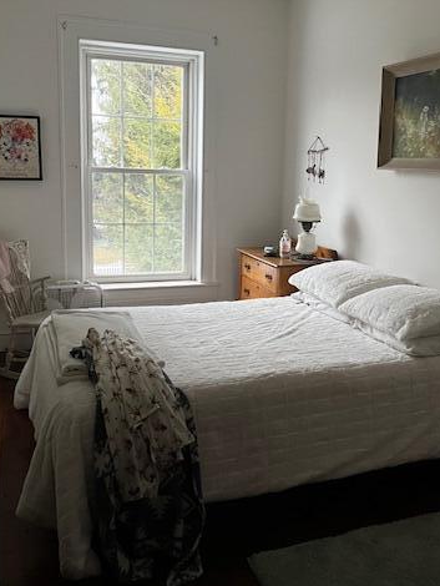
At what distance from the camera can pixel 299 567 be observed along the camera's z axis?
2.08 m

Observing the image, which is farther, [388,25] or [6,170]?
[6,170]

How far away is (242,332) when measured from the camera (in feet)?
9.48

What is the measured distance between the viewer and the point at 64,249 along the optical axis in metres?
4.24

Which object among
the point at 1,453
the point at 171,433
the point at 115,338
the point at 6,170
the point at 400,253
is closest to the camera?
the point at 171,433

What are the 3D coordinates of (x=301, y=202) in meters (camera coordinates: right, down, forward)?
(0.58, -0.65, 4.06)

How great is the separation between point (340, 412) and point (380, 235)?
5.21 ft

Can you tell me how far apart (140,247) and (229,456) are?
265 centimetres

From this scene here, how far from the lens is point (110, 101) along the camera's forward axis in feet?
13.9

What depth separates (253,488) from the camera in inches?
86.4

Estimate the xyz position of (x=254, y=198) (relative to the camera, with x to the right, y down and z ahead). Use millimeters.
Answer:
(288, -777, 4696)

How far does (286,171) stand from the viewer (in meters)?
4.70

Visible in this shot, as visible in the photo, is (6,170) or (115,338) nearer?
(115,338)

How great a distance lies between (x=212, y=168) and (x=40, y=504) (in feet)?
10.0

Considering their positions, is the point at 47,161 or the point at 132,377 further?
the point at 47,161

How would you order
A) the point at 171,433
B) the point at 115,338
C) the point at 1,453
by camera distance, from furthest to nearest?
the point at 1,453 → the point at 115,338 → the point at 171,433

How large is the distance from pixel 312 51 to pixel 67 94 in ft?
6.00

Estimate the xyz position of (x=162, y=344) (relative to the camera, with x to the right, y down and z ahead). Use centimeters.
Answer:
(-26, 23, 265)

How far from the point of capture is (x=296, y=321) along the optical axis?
122 inches

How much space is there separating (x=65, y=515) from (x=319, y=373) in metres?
1.07

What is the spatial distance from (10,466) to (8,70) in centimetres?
265

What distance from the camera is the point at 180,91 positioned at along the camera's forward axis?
442 cm

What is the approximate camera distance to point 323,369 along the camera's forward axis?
2363 millimetres
